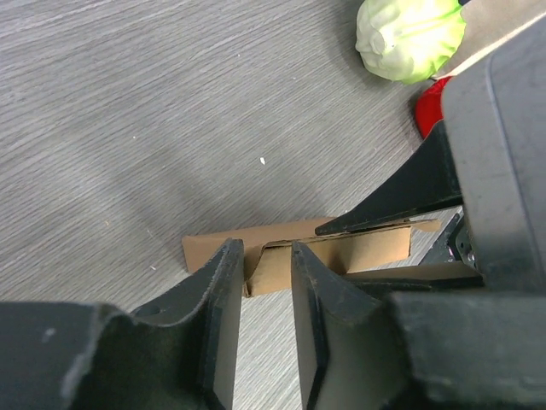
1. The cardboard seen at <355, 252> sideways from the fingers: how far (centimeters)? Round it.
5 centimeters to the right
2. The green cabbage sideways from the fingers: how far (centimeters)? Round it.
12 centimeters to the right
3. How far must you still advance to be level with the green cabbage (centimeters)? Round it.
20 centimeters
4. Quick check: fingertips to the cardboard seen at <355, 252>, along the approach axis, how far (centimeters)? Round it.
2 centimeters
